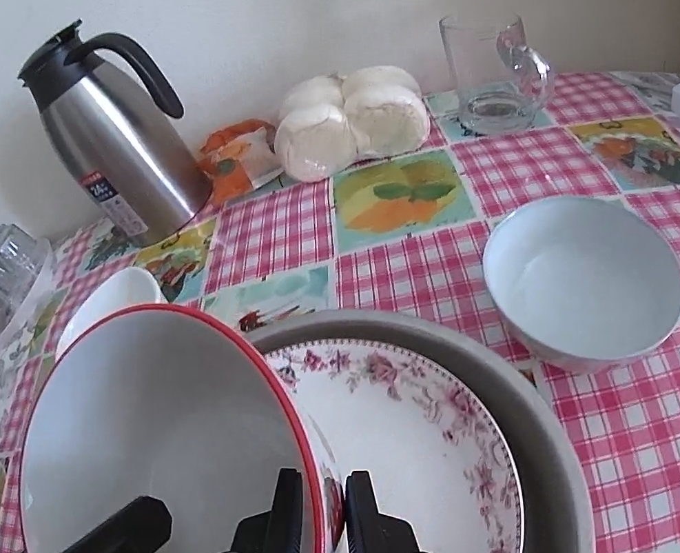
depth reading for the spot at x=605, y=496: 16.5cm
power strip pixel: Can't see any power strip
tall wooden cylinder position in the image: Not in this picture
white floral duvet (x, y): White floral duvet not visible
measured depth of the metal basin @ x=542, y=412: 15.3cm
pixel of the floral plate: x=437, y=437
